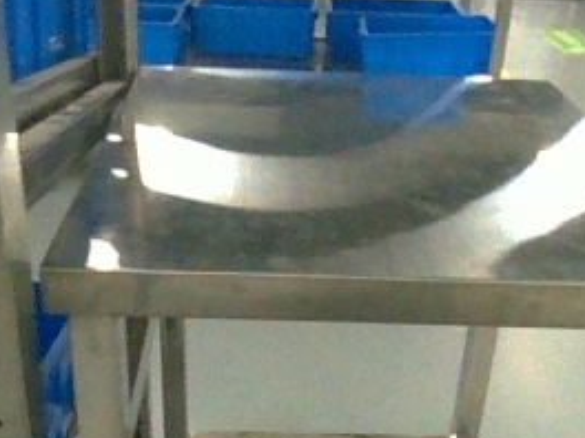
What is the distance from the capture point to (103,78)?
1161mm

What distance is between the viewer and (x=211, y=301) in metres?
0.654

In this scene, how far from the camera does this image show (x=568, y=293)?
26.21 inches

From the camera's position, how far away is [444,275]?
2.197 feet

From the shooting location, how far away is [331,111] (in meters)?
1.075

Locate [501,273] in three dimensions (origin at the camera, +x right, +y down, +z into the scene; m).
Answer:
(0.156, 0.042, 0.678)

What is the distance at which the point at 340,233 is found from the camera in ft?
2.412

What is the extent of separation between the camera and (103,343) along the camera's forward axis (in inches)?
26.52

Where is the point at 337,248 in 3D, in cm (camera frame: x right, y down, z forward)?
(3.5, 2.5, 70.6)

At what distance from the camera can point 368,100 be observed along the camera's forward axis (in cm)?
112.7

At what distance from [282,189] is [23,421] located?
32.6 centimetres

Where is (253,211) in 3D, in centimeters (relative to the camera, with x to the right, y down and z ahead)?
(-3.4, -0.5, 77.4)

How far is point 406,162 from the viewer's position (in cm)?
91.0
